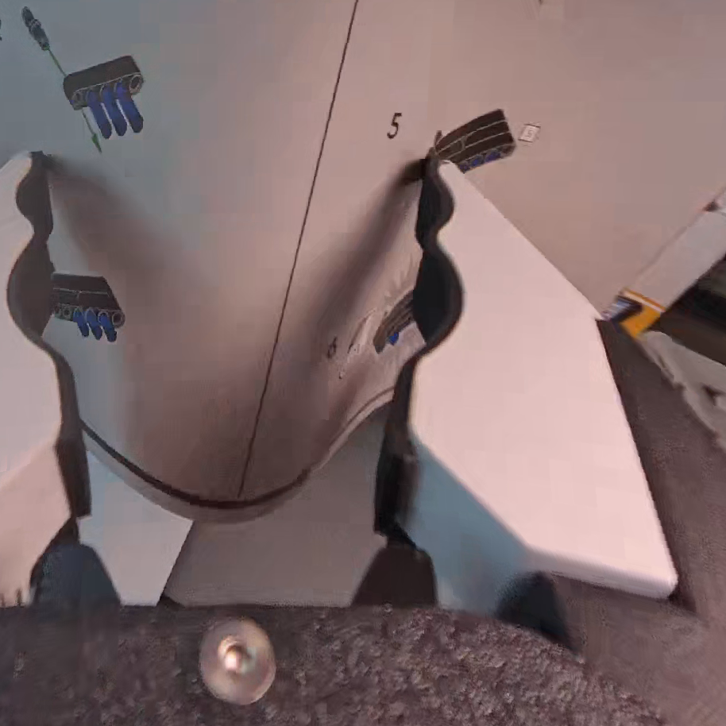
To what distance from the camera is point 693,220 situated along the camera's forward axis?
0.512 ft

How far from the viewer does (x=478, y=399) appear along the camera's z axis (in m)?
0.08

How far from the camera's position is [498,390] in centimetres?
8.4

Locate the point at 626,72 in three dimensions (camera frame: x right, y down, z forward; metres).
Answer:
(0.054, -0.062, 0.137)

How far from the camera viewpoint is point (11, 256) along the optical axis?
0.290 feet

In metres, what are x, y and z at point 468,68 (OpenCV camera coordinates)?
(0.021, -0.062, 0.129)

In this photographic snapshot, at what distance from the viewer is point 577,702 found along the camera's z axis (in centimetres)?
5.8

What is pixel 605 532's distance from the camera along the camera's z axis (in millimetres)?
74

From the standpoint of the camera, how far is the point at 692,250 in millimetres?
161

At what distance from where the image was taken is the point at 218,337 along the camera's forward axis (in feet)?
0.45

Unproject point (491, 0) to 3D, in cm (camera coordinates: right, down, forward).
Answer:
(2.6, -7.4, 12.3)

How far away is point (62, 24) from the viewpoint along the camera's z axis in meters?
0.11
